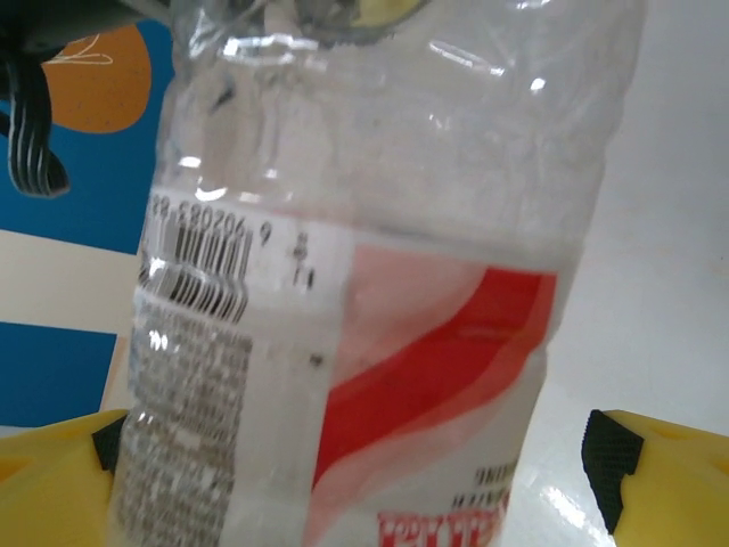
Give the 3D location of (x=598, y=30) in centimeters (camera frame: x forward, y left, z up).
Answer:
(20.7, -11.0, 11.4)

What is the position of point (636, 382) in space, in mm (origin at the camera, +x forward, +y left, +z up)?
(170, -105, -42)

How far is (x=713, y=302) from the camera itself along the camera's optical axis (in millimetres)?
155

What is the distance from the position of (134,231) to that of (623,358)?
0.614 meters

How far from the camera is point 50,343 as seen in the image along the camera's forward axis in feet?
1.973

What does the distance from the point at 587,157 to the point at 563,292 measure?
2.43 inches

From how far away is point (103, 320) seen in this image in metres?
0.630

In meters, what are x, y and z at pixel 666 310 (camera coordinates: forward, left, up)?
(0.167, -0.114, -0.014)

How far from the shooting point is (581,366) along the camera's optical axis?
190 millimetres

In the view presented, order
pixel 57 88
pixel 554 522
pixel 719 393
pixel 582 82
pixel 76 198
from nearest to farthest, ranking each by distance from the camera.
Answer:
1. pixel 719 393
2. pixel 554 522
3. pixel 582 82
4. pixel 57 88
5. pixel 76 198

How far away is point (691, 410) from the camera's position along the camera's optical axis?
6.05 inches

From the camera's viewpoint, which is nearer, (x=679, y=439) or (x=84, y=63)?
(x=679, y=439)

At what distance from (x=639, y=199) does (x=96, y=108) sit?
1.989 feet

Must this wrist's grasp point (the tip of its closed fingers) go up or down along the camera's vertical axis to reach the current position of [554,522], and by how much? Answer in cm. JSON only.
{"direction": "down", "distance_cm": 7.1}

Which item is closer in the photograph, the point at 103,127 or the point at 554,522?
the point at 554,522

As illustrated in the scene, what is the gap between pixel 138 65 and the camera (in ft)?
1.841

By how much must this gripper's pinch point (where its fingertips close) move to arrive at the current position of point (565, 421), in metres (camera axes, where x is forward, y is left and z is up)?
(0.097, -0.086, -0.030)

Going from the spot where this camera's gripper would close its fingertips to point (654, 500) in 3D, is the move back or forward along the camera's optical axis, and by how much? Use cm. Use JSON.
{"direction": "back", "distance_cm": 2.0}

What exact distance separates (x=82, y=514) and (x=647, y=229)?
0.200m

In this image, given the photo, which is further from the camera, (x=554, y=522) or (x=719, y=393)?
(x=554, y=522)

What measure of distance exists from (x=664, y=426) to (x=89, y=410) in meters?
0.751

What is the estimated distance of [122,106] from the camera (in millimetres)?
565

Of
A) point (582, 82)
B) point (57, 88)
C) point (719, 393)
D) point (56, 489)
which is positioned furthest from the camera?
point (57, 88)

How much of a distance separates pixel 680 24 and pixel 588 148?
0.057m

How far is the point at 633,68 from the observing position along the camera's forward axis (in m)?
0.195

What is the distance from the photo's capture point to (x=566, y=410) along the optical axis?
19.2 cm

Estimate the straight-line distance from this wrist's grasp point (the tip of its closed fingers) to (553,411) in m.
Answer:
0.135
